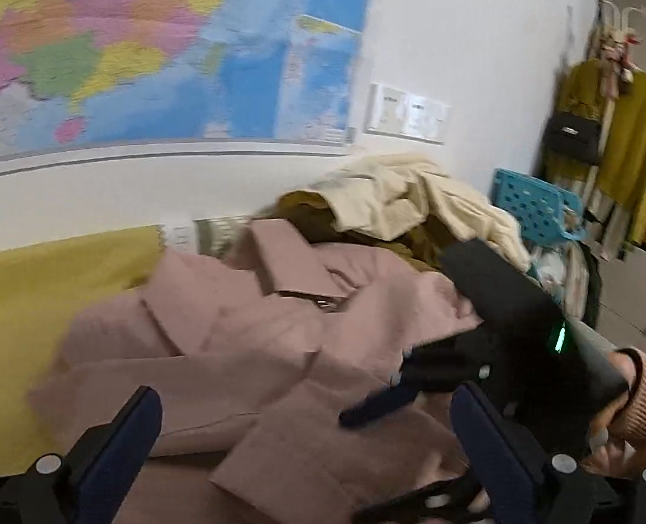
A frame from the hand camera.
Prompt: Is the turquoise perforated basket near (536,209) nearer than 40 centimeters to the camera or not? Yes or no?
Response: No.

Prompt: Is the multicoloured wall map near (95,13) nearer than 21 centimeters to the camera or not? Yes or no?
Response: No.

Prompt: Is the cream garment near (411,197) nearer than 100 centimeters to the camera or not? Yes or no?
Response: Yes.

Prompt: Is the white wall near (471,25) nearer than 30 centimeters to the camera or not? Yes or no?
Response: No.

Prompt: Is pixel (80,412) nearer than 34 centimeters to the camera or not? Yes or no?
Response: Yes.

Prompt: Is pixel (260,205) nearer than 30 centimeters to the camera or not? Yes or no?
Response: No.

